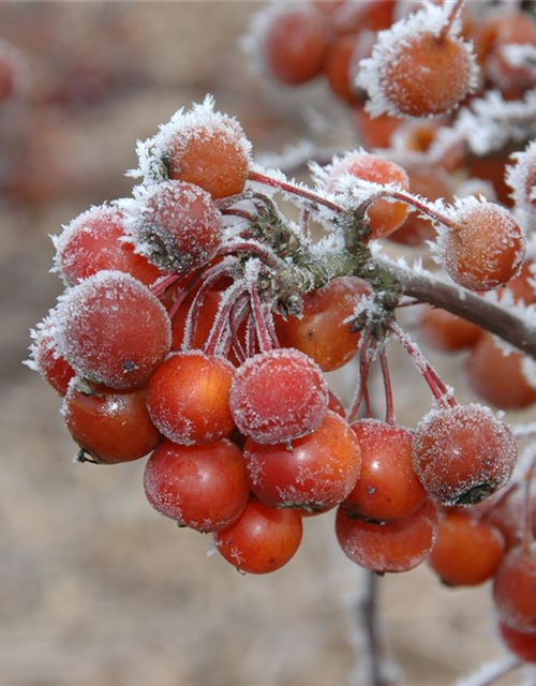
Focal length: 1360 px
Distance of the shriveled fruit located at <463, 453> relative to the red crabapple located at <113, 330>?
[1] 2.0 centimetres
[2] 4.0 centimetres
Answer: 2
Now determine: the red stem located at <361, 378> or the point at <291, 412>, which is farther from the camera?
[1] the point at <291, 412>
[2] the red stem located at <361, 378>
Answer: 2
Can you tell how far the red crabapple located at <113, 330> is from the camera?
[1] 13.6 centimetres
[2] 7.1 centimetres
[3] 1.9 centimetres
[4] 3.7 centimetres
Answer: 1
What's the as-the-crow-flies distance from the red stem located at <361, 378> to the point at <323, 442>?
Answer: 1.8 centimetres
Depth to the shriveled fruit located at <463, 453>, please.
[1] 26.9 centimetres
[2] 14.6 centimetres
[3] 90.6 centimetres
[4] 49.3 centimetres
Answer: 2
